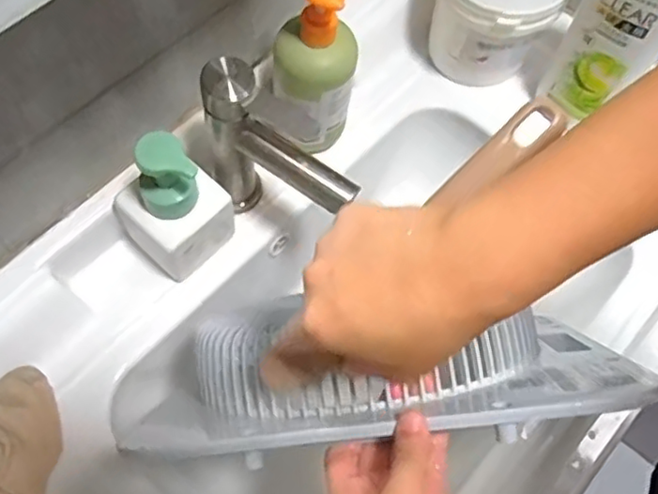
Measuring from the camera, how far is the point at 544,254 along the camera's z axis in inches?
9.73

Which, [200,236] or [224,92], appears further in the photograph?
[200,236]

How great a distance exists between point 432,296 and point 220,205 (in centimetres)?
31.0

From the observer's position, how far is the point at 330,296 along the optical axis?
29.2 cm

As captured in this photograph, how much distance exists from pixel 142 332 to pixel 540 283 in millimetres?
404

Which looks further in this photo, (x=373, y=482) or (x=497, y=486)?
(x=497, y=486)

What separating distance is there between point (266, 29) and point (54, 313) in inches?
13.21

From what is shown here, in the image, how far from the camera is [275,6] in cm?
61.7

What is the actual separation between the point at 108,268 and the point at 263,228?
14.8cm

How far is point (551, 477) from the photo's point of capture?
21.04 inches

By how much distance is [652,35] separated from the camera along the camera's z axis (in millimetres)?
540

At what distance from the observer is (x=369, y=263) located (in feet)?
0.93

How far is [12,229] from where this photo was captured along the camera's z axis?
1.663 feet

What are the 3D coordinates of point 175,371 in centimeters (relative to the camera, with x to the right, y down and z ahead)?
(-14.4, 11.7, 58.9)

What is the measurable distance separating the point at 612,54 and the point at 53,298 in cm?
53.6

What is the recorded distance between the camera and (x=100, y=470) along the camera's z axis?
19.19 inches

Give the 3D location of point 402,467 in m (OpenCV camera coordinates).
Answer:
(0.039, 0.118, 0.342)

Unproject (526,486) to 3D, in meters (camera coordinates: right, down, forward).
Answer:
(0.164, 0.199, 0.536)

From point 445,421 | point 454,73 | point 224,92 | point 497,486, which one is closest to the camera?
point 445,421

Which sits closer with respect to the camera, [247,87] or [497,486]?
[247,87]

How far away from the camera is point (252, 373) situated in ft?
1.36

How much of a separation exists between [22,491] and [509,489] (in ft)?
1.29

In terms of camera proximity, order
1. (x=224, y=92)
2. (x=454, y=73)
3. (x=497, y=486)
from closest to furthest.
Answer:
(x=224, y=92) < (x=497, y=486) < (x=454, y=73)
